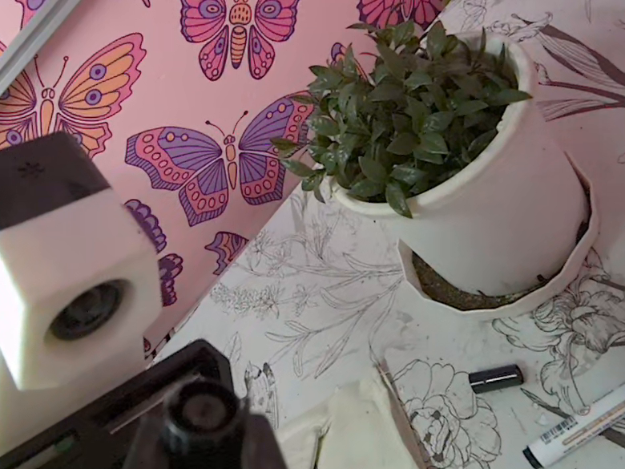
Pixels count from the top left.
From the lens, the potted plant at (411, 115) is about 0.371 metres away.
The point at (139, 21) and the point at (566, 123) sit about 0.488 metres from each other.
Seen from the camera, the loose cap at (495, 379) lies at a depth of 0.449 metres.
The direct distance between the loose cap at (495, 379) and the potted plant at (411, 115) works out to 0.196 metres.
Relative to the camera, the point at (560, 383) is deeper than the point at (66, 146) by 0.310 metres.
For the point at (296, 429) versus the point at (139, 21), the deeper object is the point at (139, 21).
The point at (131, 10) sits 0.641 metres from the camera.
